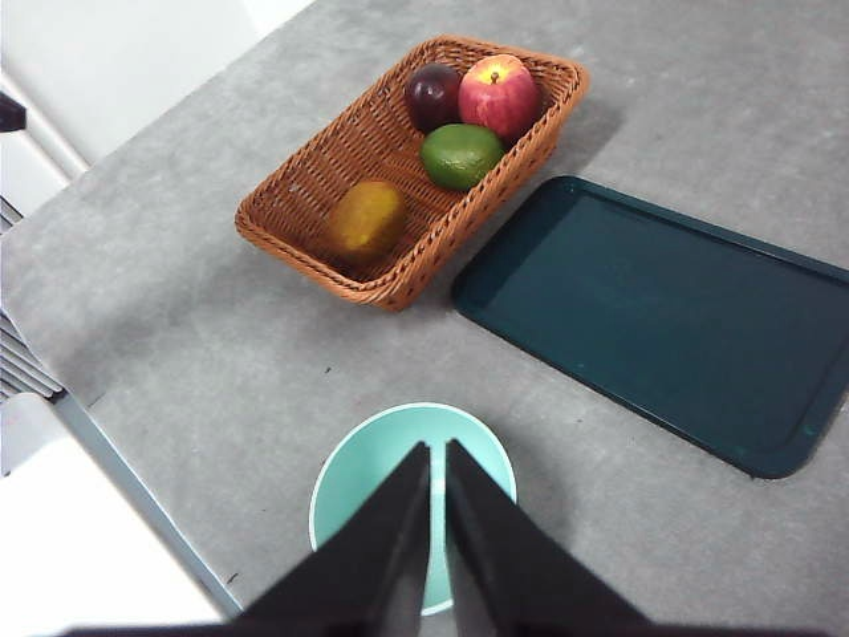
Seen from the camera, which direction should I sweep my arm to get from the yellow-brown fruit over to the red apple: left or right? Answer: Right
Moving a pointer rightward across the image, is the yellow-brown fruit reached after the red apple? Answer: No
Were the photo printed and hung upside down on a wall, which of the yellow-brown fruit or the red apple would be seen nearer the floor? Answer: The red apple
